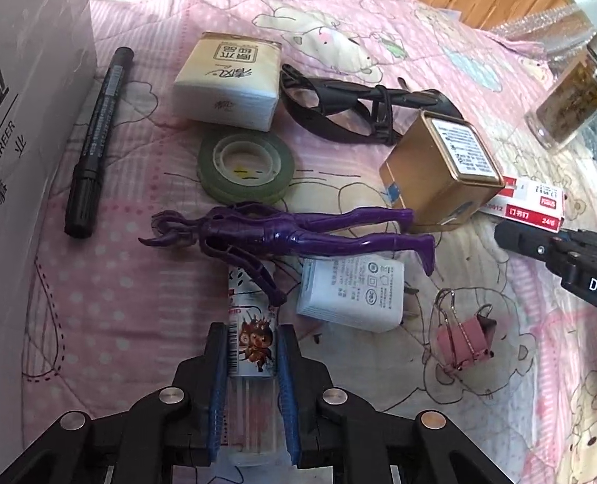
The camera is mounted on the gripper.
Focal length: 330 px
camera depth of the surface at (33, 144): 9.3 cm
white printed tube pixel: (251, 338)
